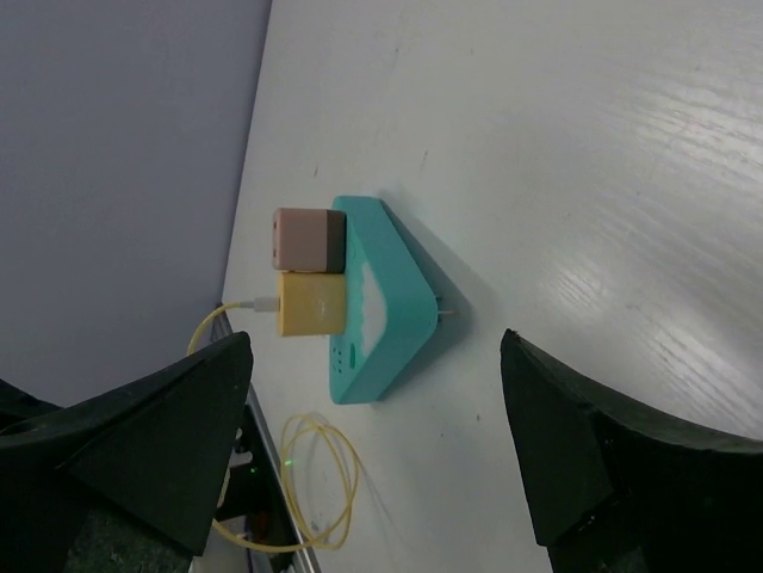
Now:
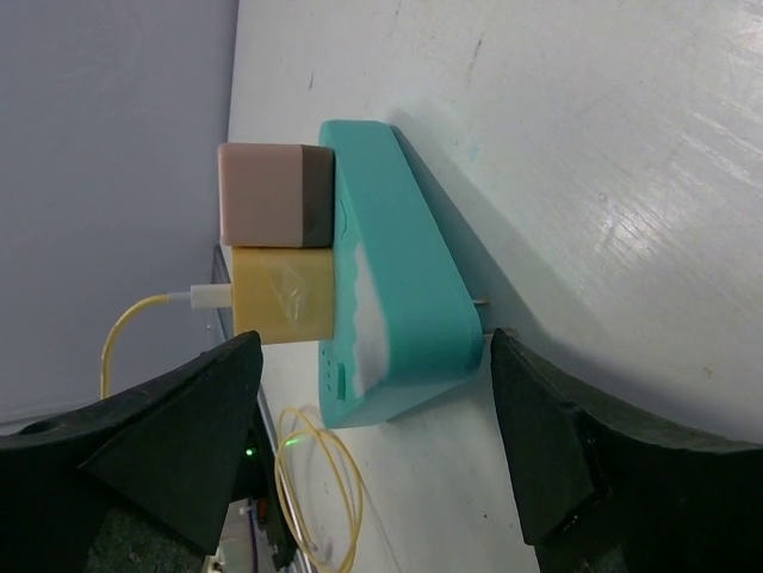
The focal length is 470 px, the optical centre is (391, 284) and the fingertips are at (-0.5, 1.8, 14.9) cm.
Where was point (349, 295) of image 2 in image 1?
[358, 295]
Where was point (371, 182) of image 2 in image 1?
[369, 230]
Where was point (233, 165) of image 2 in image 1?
[286, 220]
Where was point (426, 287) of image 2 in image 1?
[405, 282]
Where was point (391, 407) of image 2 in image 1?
[384, 371]
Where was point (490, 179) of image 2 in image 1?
[440, 227]
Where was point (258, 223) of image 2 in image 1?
[300, 255]
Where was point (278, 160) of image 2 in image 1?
[313, 218]
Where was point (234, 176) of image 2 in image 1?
[286, 226]
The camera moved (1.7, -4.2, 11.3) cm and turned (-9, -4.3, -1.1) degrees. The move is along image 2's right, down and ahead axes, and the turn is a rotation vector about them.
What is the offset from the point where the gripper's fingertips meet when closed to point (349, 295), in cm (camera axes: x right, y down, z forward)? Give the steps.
Match in image 1: (358, 295)
Lens distortion: small
Without the rotation = (358, 295) rotated by (9, 4.3, 1.1) degrees = (394, 221)
Shift in y = 221 - 295 = -74 px
Pixels from centre = 221 - 284 = -63 px
Depth = (focal length * move down - pixels from centre * move ahead) / shift = (470 * (-4.2) - (-63) * 11.3) / (-74) = (-1974 - (-711.9)) / (-74) = -1262.1 / (-74) = 17.1 cm
Right of the camera = (x - centre x) * depth / focal length = (349 - 391) * 17.1 / 470 = -1.5 cm
Down from the camera = (y - centre y) * depth / focal length = (295 - 284) * 17.1 / 470 = 0.4 cm
From the fingertips = (right, down, depth) - fingertips = (-1.5, 0.4, 17.1) - (-0.5, 1.8, 14.9) = (-1.0, -1.4, 2.2) cm
Would closing now pinch that exact spot? no
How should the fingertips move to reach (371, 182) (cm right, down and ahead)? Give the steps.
Match in image 1: (369, 230)
Lens distortion: small
Without the rotation = (369, 230) rotated by (9, 4.3, 1.1) degrees = (406, 153)
Shift in x = 406 - 371 = 35 px
Pixels from centre = 406 - 391 = 15 px
Depth = (focal length * move right - pixels from centre * move ahead) / shift = (470 * 1.7 - 15 * 11.3) / 35 = (799 - 169.5) / 35 = 629.5 / 35 = 18.0 cm
Right of the camera = (x - centre x) * depth / focal length = (371 - 391) * 18.0 / 470 = -0.8 cm
Down from the camera = (y - centre y) * depth / focal length = (182 - 284) * 18.0 / 470 = -3.9 cm
From the fingertips = (right, down, depth) - fingertips = (-0.8, -3.9, 18.0) - (-0.5, 1.8, 14.9) = (-0.3, -5.7, 3.1) cm
Would closing now pinch that exact spot? no
